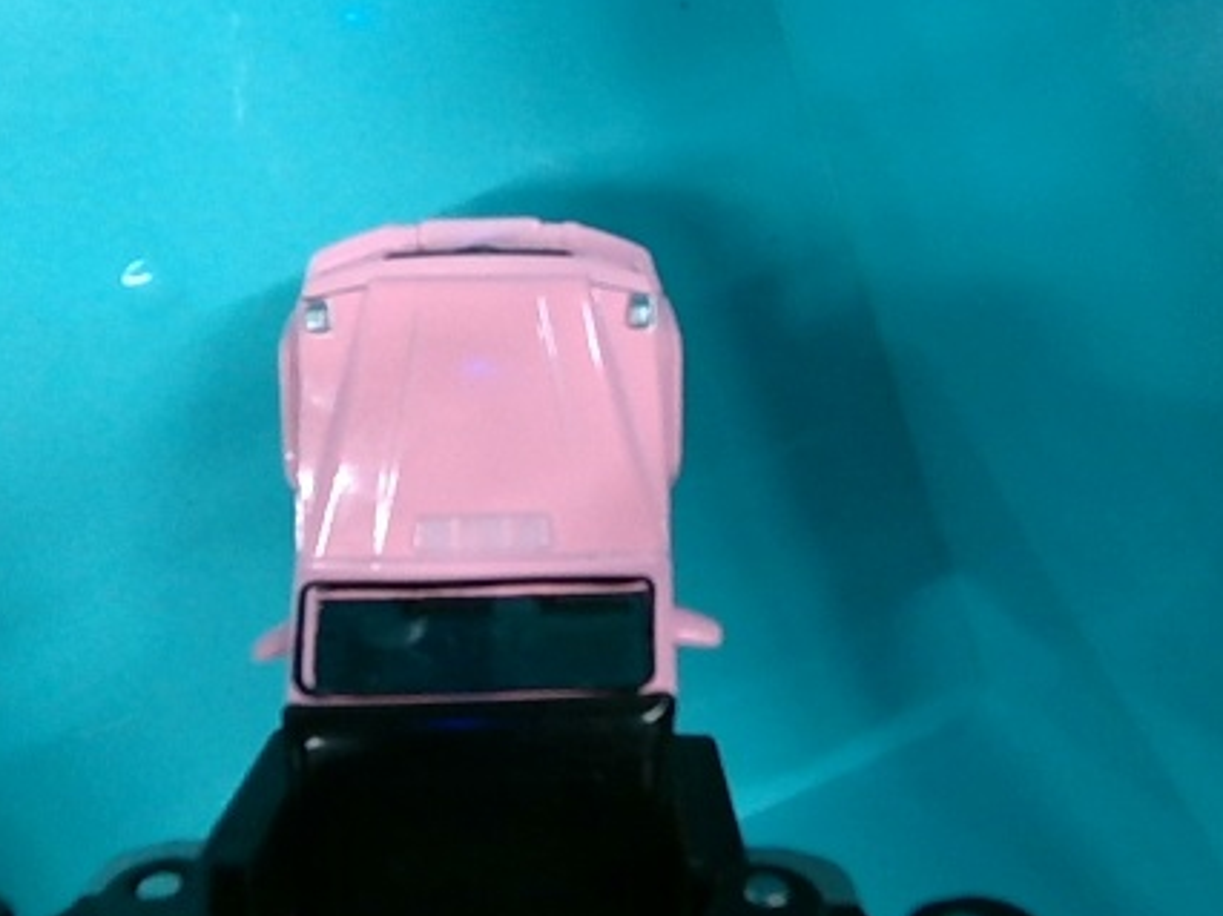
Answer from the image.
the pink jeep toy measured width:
5.1 cm.
